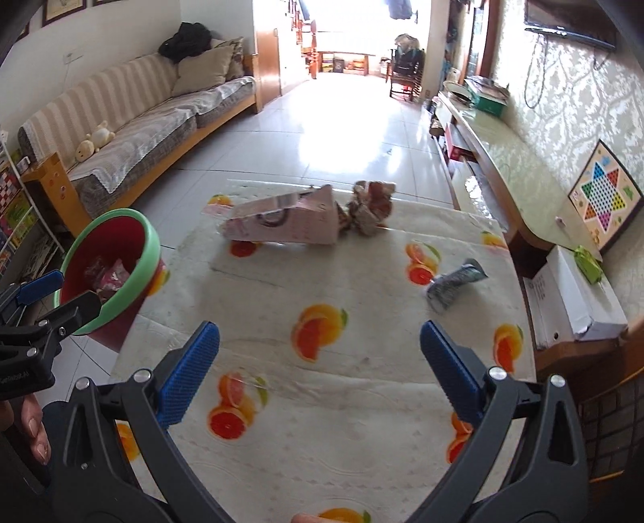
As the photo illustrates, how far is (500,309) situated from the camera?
263 millimetres

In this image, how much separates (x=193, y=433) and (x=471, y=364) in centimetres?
25.2

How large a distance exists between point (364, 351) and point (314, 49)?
4042 mm

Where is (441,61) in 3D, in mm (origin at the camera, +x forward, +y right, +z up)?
(1930, 1375, 2169)

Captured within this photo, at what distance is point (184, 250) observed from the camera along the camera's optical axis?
328 millimetres

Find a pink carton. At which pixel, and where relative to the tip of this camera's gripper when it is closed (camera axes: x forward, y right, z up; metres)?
(281, 225), offset (0.179, -0.050, 0.070)

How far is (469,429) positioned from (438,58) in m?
3.181

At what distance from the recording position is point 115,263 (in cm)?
35.3

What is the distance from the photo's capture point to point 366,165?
52.09 inches

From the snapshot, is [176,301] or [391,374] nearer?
[391,374]

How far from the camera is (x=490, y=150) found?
71.2 centimetres

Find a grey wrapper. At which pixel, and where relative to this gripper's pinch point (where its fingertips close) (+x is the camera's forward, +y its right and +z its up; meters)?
(452, 283), offset (0.143, 0.161, -0.002)

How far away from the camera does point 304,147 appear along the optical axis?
1457mm

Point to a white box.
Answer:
(571,298)

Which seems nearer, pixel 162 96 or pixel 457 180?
pixel 457 180

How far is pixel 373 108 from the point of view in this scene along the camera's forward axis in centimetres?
209.4

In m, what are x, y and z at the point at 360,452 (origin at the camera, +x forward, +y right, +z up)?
(0.172, 0.037, -0.186)

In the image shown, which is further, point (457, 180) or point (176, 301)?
point (457, 180)

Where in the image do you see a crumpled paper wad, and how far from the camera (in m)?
[370,206], 0.341 m

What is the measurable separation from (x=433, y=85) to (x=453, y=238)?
2902mm

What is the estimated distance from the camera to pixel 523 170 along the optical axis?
64.3 cm
